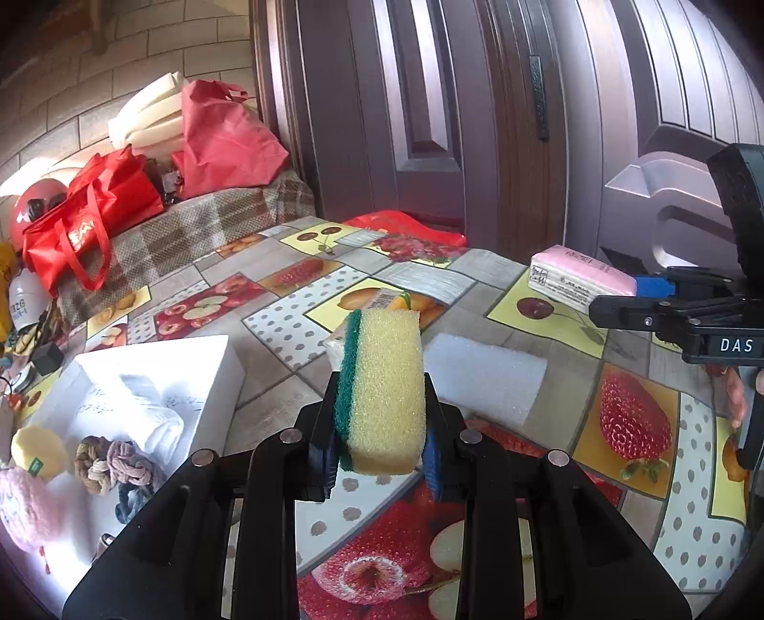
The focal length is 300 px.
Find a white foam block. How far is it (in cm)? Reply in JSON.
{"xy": [497, 382], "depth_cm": 17.6}
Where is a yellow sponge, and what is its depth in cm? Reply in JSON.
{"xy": [383, 431], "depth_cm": 8.4}
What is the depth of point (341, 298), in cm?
33.2
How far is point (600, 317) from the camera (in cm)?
13.3
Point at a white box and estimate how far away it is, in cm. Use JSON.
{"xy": [197, 375], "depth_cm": 21.9}
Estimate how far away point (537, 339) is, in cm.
23.0
